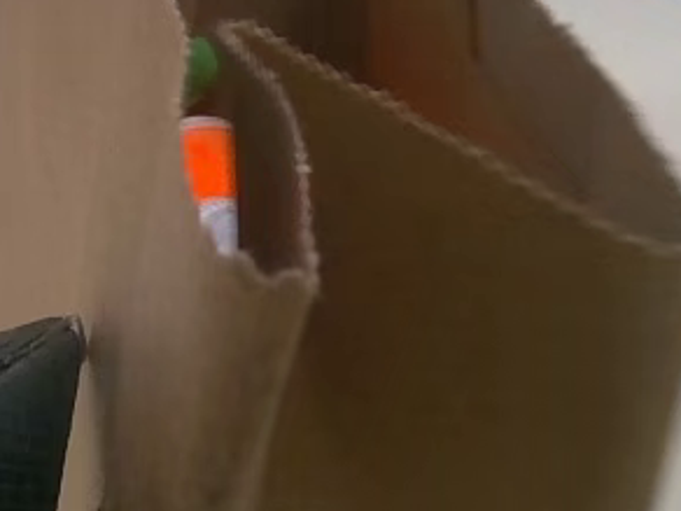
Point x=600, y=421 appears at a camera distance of 81 mm.
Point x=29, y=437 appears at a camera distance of 82 mm.
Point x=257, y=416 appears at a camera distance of 67 mm.
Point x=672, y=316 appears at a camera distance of 79 mm.
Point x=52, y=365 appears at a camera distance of 89 mm.
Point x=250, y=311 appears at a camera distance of 63 mm.
